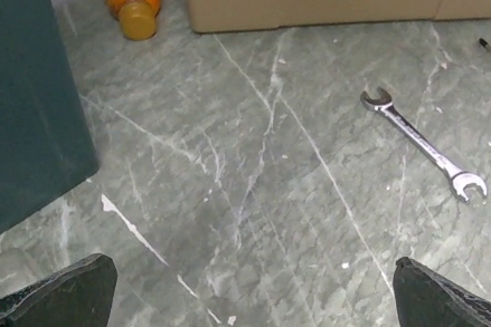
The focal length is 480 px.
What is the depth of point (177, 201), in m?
0.461
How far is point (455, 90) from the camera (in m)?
0.556
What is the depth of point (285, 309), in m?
0.410
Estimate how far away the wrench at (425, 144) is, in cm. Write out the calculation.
True size ≈ 13.9 cm
Endpoints: (377, 98), (469, 187)
Size in the image = √((469 - 377)² + (187 - 98)²) = 128 px
Depth = focal length × true size / size in the image = 480 × 13.9 / 128 = 52.1 cm
